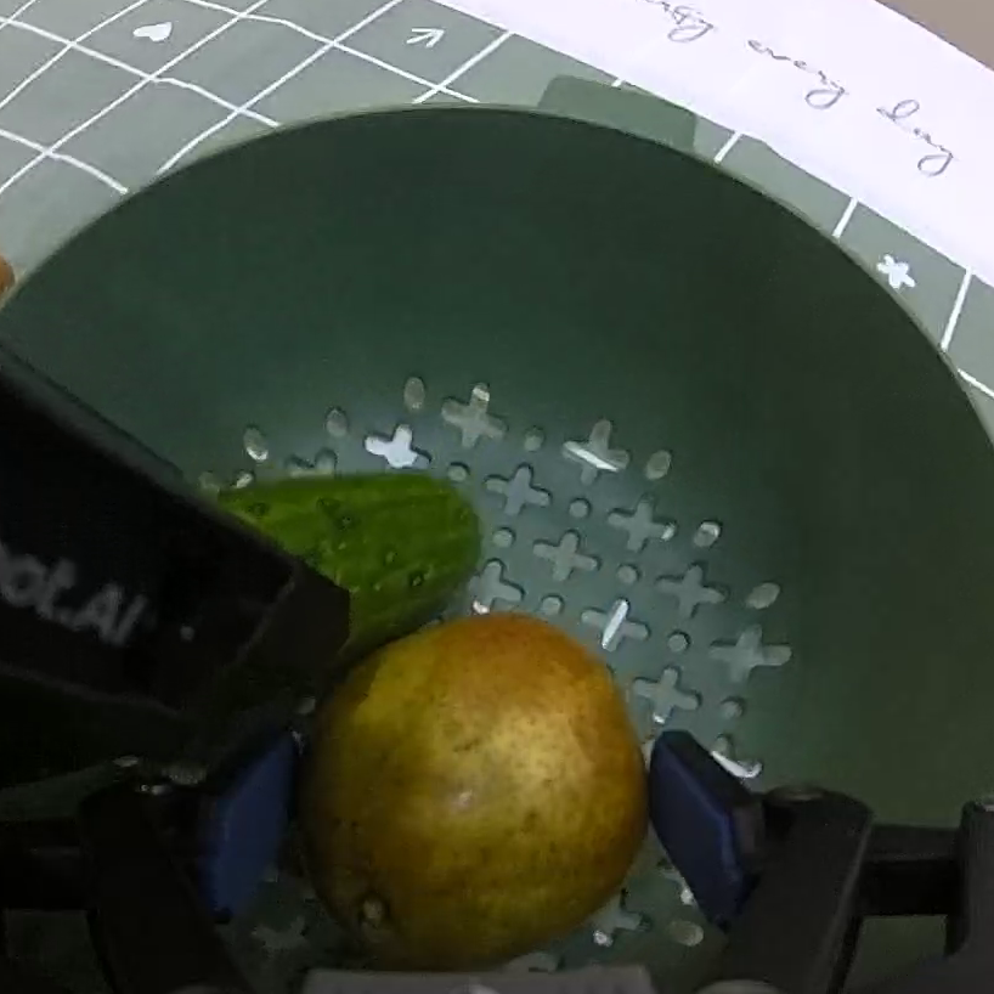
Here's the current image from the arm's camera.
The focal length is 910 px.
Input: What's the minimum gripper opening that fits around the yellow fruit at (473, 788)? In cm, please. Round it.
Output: about 5 cm
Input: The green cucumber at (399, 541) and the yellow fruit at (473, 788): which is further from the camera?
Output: the green cucumber
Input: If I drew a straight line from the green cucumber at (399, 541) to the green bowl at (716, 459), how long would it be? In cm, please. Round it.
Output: about 9 cm
